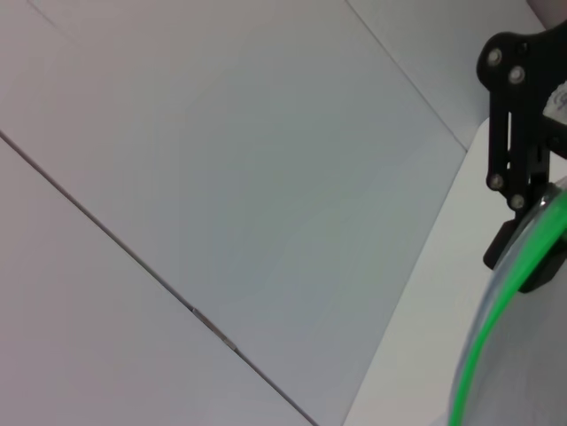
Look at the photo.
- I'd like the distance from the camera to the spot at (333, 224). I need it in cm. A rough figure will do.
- About 55cm.
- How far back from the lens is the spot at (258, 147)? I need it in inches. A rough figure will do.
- 20in, roughly.
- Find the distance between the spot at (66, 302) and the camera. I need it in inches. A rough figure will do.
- Maybe 16in.
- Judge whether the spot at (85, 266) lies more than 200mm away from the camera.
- Yes
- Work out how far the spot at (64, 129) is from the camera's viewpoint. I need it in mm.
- It's 420mm away.
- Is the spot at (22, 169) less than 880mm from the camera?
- Yes
